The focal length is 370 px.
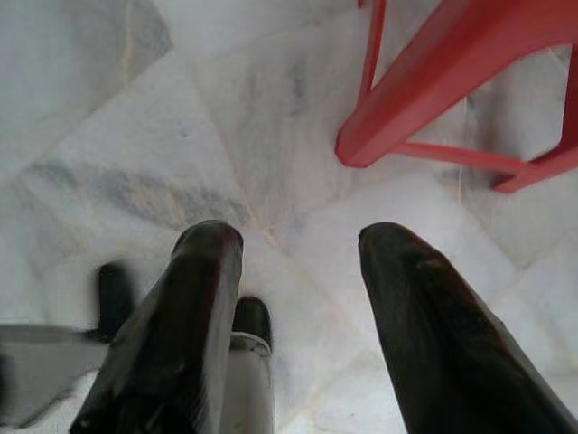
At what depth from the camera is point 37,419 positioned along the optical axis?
1.089ft

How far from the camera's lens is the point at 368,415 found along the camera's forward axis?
62.7cm

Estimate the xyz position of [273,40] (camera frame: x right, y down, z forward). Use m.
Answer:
(-0.026, -0.294, 0.625)

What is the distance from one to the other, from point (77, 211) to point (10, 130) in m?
0.177

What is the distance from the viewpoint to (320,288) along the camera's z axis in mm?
625

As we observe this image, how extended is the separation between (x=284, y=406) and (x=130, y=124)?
0.556 meters

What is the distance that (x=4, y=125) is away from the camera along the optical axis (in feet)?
2.022

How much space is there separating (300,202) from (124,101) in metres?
0.350

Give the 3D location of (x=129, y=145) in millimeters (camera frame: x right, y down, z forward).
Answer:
(-274, -112, 622)

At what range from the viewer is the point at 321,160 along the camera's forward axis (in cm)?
62.7

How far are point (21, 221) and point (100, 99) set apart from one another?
25.1cm

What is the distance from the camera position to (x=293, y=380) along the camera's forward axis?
622 mm

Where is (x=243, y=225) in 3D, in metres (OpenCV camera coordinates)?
(-0.078, 0.026, 0.624)

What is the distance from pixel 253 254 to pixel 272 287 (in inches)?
2.61

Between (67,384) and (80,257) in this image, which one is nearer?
(67,384)

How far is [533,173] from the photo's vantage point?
0.537 meters

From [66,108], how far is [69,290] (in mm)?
314

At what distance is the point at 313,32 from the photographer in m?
0.626

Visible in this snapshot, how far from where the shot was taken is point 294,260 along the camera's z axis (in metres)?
0.625

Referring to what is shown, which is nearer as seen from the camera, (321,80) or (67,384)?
(67,384)
